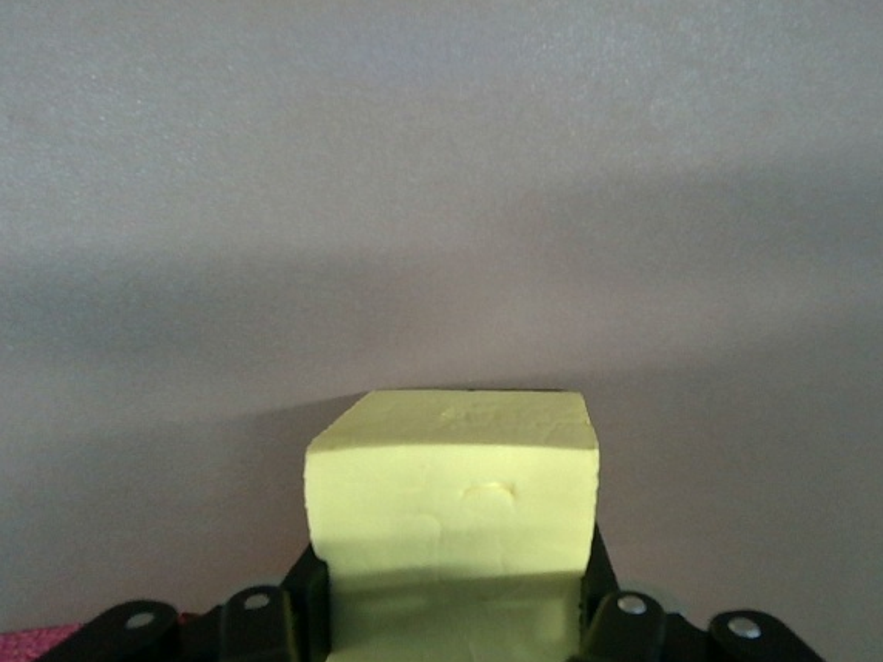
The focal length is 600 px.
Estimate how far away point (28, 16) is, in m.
0.15
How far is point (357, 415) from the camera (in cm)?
14.2
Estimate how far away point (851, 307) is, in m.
0.18
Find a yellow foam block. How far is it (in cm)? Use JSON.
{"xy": [451, 502], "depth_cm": 12.0}
